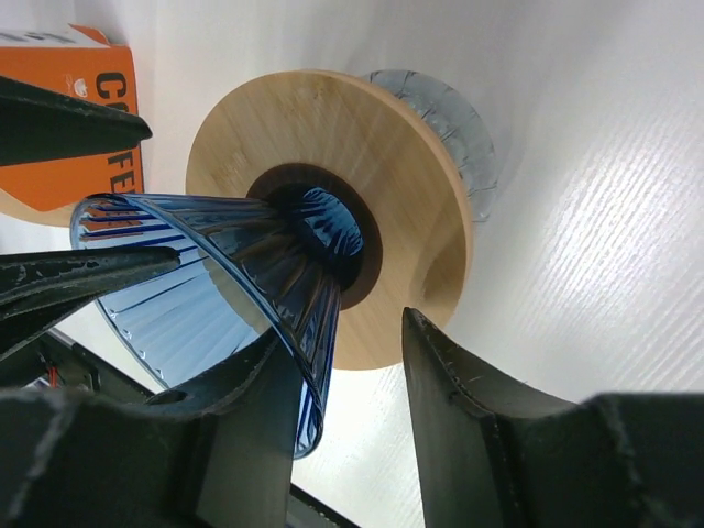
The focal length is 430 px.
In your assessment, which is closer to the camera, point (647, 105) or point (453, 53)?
point (647, 105)

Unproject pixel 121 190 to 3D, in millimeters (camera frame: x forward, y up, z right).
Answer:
(322, 57, -178)

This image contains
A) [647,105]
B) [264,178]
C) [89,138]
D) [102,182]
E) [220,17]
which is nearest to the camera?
[89,138]

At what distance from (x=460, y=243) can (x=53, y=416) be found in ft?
0.404

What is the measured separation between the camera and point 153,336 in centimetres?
15.8

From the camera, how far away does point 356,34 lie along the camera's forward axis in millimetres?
229

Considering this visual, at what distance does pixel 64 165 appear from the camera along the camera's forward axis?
10.68 inches

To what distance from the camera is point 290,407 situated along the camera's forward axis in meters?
0.109

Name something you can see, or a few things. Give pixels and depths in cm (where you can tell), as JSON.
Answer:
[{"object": "clear grey glass jug", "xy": [440, 110]}, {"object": "pale wooden ring", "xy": [396, 165]}, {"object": "orange carton", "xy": [64, 184], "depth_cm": 27.5}]

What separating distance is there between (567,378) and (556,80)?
0.567ft

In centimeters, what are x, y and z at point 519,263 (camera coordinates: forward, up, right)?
(24.6, 0.2, 9.3)

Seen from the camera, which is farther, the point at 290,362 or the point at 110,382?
the point at 110,382

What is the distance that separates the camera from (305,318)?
113mm

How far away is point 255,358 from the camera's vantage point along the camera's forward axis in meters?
0.097

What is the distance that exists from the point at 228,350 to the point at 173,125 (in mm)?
205

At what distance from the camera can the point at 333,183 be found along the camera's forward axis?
5.88 inches

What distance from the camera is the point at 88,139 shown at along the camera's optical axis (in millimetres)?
135

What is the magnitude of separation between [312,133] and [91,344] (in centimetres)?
48.2
